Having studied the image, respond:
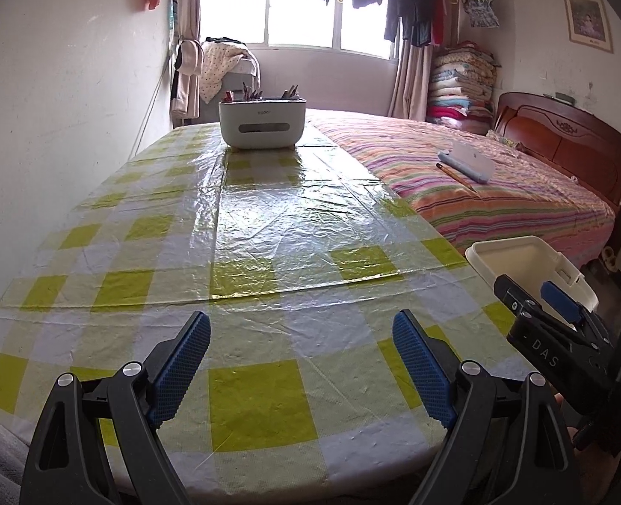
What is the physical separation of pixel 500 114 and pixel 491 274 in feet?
9.045

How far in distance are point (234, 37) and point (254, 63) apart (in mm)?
650

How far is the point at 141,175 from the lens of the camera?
0.440m

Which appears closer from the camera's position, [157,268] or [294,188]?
[157,268]

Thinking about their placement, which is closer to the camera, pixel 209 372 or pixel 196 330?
pixel 196 330

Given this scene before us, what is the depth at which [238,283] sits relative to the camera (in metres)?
0.215

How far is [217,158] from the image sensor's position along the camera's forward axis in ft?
1.714

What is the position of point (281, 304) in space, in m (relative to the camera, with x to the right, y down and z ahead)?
(-0.022, 0.040, 0.200)

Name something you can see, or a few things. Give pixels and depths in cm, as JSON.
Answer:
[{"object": "grey organiser box", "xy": [261, 122], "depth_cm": 52.1}, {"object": "green-and-white checked plastic cover", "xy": [255, 231], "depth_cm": 28.5}]

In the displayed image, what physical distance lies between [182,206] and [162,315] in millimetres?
198

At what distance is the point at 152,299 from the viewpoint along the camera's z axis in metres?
0.188

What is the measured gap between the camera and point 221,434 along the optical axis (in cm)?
11.2

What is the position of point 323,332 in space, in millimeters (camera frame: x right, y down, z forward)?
(9, 56, 180)

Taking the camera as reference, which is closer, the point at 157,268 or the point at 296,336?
the point at 296,336

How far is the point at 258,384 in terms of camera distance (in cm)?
14.2

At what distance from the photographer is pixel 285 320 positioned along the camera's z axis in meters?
0.187

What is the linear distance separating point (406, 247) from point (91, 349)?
31.3cm

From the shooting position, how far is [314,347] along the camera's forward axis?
16.8 centimetres
